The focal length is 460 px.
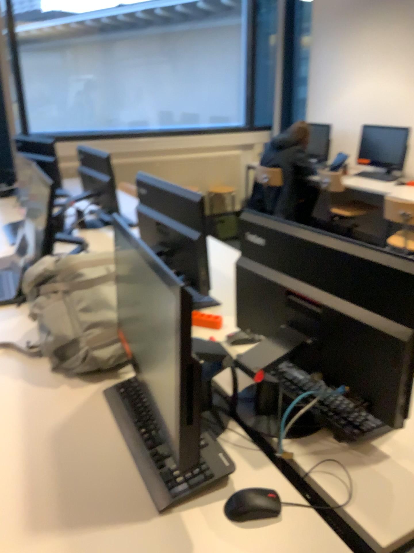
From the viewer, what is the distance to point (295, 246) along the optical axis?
116 centimetres

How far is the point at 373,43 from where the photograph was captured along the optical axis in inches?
177

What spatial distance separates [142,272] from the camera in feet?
3.20

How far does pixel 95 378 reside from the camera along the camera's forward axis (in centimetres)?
138

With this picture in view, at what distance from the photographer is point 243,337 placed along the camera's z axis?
1464 mm

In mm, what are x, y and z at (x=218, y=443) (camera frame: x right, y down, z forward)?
(27, 398, 1075)

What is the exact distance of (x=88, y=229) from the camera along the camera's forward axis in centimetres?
281

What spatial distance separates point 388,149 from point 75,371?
3886mm

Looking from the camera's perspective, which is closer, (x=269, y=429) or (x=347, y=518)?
(x=347, y=518)

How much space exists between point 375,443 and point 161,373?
0.55 metres

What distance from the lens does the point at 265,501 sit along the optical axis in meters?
0.90

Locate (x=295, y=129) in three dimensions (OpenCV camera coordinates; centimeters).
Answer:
(92, -145, 479)

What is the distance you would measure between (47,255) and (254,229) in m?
1.19

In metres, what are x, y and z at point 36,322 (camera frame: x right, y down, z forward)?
(-0.54, 0.16, 1.47)

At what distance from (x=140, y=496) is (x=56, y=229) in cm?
197

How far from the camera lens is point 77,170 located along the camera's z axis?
115 inches

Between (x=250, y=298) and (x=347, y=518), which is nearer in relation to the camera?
(x=347, y=518)

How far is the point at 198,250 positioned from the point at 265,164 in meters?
3.36

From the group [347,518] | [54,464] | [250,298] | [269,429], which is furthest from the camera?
[250,298]

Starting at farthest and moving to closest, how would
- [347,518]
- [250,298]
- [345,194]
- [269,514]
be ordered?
[345,194] > [250,298] > [347,518] > [269,514]

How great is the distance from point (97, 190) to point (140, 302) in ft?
6.71

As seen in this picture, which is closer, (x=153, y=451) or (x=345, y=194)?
(x=153, y=451)

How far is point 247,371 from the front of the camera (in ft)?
3.83
